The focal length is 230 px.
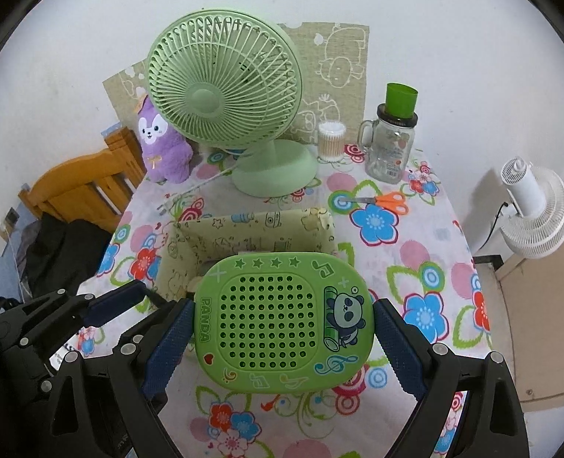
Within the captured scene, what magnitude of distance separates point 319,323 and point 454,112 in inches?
22.75

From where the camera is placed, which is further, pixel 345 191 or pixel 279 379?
pixel 345 191

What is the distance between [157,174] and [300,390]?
1.688ft

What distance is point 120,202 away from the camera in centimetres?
63.4

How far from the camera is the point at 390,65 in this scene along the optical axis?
328mm

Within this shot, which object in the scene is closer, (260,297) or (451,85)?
(260,297)

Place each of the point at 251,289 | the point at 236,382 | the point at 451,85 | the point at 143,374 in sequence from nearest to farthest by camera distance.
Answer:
the point at 143,374
the point at 236,382
the point at 251,289
the point at 451,85

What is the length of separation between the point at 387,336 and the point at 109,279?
18.16 inches

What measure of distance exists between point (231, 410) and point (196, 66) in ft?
1.315

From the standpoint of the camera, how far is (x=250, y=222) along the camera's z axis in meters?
0.256

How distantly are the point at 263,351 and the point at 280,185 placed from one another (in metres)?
0.340

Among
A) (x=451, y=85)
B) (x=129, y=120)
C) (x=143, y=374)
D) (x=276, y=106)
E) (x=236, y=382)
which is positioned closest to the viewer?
(x=143, y=374)

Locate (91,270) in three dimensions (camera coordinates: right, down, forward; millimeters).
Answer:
(-709, 144, 612)

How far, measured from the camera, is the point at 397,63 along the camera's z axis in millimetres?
321

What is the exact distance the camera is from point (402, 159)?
1.125 ft

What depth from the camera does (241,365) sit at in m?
0.092

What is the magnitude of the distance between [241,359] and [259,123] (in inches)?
9.90

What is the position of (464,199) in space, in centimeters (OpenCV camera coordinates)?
(61.7, -10.8, 58.6)

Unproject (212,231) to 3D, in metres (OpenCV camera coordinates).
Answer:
(-0.084, 0.002, 0.265)

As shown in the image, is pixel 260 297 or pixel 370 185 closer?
pixel 260 297

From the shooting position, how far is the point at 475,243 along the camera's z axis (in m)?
0.548

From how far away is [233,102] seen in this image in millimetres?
225

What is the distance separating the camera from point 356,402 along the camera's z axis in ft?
0.651
